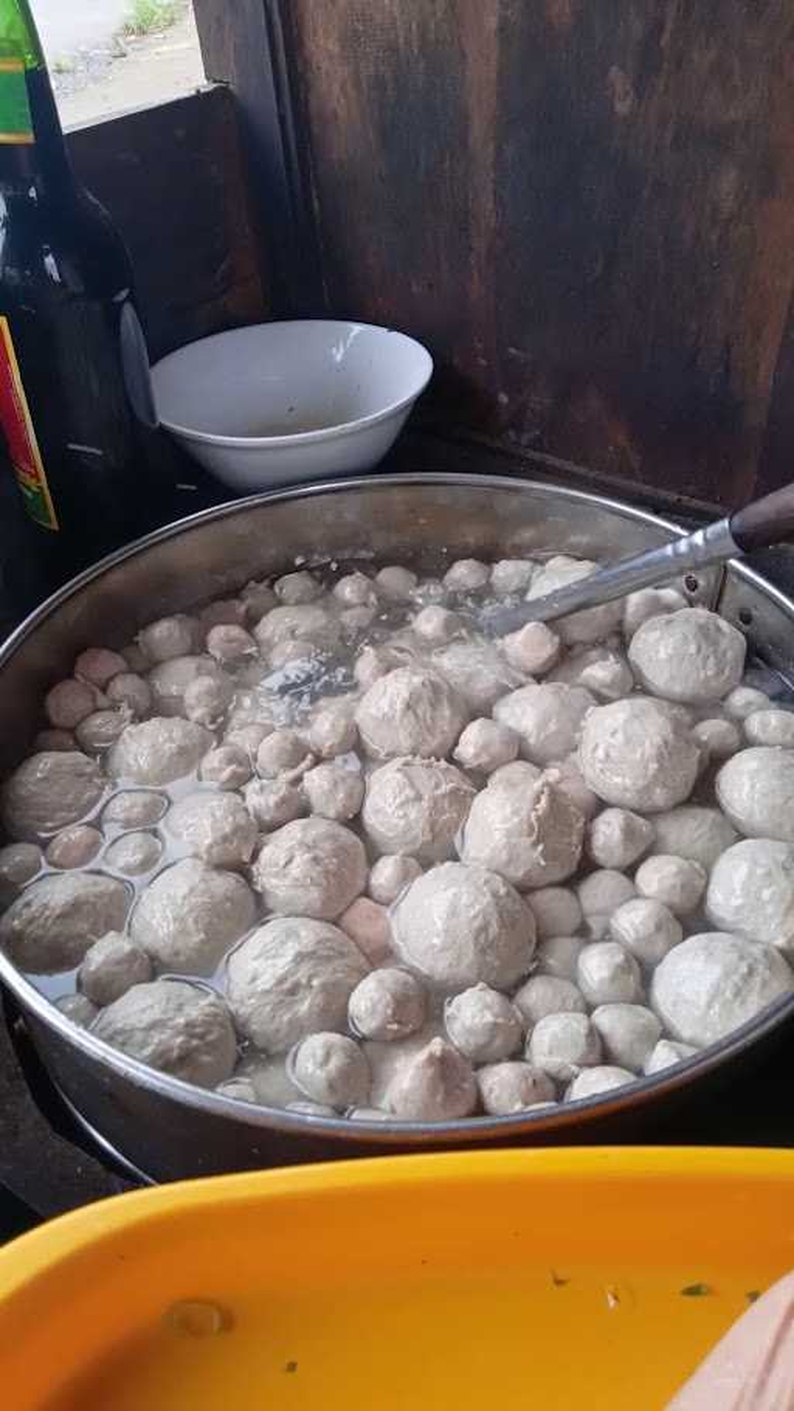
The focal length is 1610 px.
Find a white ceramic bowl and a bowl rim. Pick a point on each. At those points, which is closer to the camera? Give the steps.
White ceramic bowl: pixel (292, 400), depth ≈ 101.5 cm
Bowl rim: pixel (295, 436), depth ≈ 89.7 cm
Comparison: 89.7 < 101.5
Closer to the camera: bowl rim
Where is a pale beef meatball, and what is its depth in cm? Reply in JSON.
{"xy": [464, 928], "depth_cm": 69.8}
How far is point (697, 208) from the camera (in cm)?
86.5
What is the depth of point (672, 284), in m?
0.89
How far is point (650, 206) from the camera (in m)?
0.88
